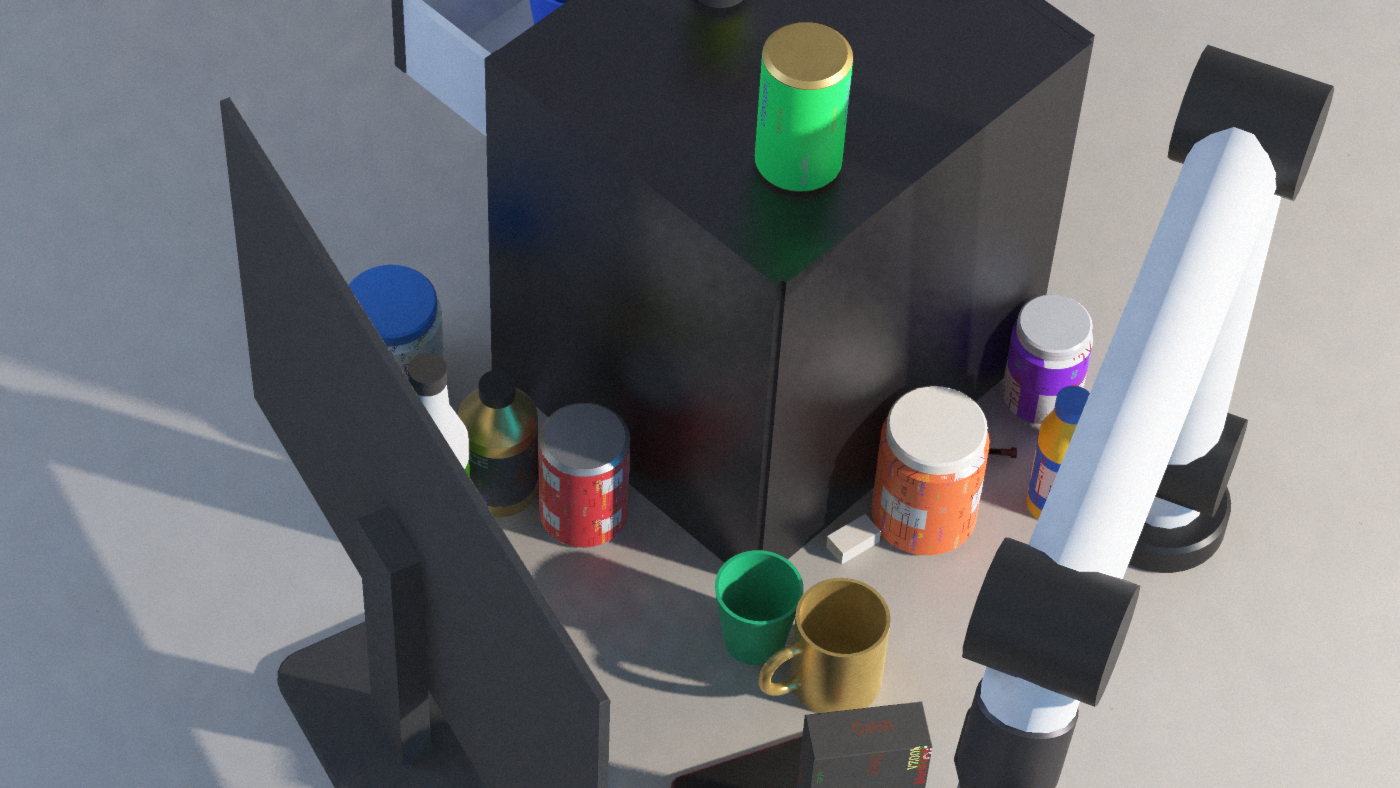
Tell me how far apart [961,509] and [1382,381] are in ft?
1.42

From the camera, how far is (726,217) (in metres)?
2.53

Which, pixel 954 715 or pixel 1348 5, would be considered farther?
pixel 1348 5

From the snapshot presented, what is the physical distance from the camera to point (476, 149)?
3080mm

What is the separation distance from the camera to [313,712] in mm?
2705

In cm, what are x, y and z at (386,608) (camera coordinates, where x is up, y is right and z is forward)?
(-15.9, -23.2, 251.7)

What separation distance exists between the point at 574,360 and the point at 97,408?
0.42 meters

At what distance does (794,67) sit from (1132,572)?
0.61 m

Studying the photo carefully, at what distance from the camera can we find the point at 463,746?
8.478 feet

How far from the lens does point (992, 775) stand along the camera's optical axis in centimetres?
228.9

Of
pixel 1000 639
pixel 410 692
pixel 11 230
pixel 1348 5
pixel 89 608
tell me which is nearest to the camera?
pixel 1000 639

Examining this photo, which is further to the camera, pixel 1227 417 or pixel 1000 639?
pixel 1227 417

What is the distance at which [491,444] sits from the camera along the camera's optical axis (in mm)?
2758

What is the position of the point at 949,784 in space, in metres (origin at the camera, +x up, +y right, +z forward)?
(-0.310, 0.198, 2.697)

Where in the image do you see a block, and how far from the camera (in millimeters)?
[853,539], 2817 millimeters

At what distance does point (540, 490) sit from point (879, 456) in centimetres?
28.0

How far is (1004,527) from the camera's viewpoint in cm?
284.9

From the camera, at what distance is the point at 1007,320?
2868mm
